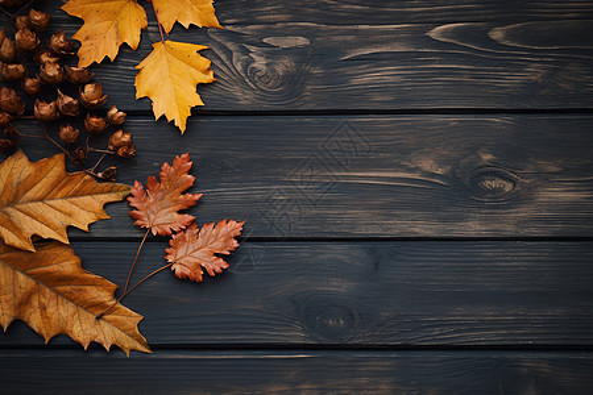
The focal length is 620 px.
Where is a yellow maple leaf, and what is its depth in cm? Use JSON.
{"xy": [173, 79], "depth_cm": 48.8}
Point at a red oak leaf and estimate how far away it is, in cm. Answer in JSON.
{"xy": [165, 199], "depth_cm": 48.7}
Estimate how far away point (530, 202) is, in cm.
49.0
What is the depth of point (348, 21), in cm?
50.3
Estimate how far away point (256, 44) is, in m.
0.50
